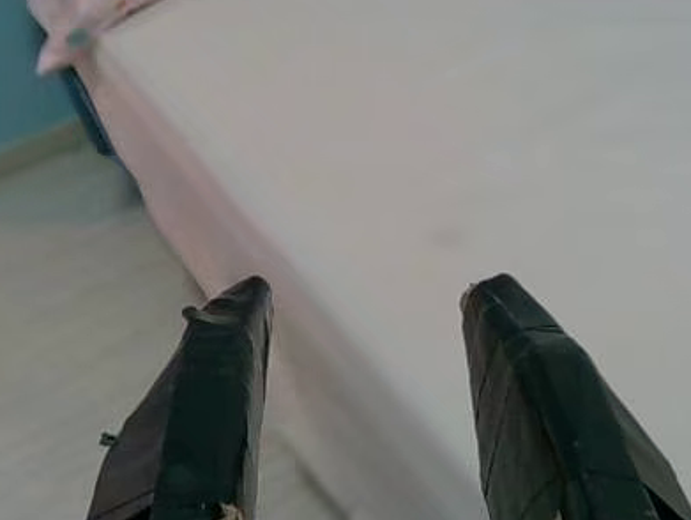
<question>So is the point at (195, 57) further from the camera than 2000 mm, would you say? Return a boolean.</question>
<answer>False</answer>
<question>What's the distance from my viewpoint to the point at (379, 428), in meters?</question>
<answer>0.475 m</answer>
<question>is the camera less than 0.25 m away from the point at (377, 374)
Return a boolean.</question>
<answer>False</answer>
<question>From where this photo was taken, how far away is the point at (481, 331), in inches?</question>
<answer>3.9 in</answer>
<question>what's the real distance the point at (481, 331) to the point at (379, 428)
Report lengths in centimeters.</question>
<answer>38.9 cm</answer>
